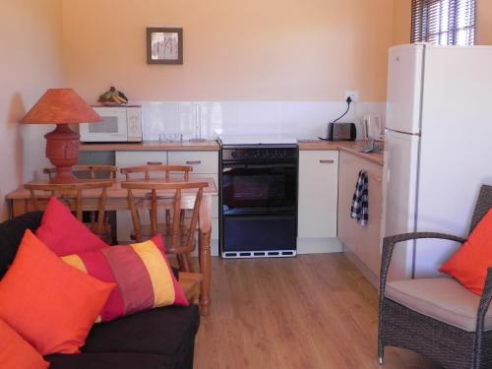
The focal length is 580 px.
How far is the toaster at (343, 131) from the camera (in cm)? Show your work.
Opposite edges: (327, 131), (356, 131)
Physical span: about 24.5 cm
Apparent span = 356 - 327 = 29 px
Depth = focal length * physical span / apparent span = 580 * 24.5 / 29 = 490.0 cm
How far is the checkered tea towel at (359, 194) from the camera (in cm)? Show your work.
Opposite edges: (360, 170), (360, 224)
Physical span: about 37.1 cm
Apparent span = 224 - 170 = 54 px
Depth = focal length * physical span / apparent span = 580 * 37.1 / 54 = 398.5 cm
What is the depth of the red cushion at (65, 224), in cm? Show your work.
Opposite edges: (50, 197), (104, 247)
Physical span: about 30.1 cm
Apparent span = sqrt((104 - 50)^2 + (247 - 197)^2) = 74 px
Depth = focal length * physical span / apparent span = 580 * 30.1 / 74 = 235.9 cm
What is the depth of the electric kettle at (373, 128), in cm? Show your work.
Opposite edges: (372, 113), (372, 138)
Physical span: about 19.1 cm
Apparent span = 138 - 113 = 25 px
Depth = focal length * physical span / apparent span = 580 * 19.1 / 25 = 443.1 cm
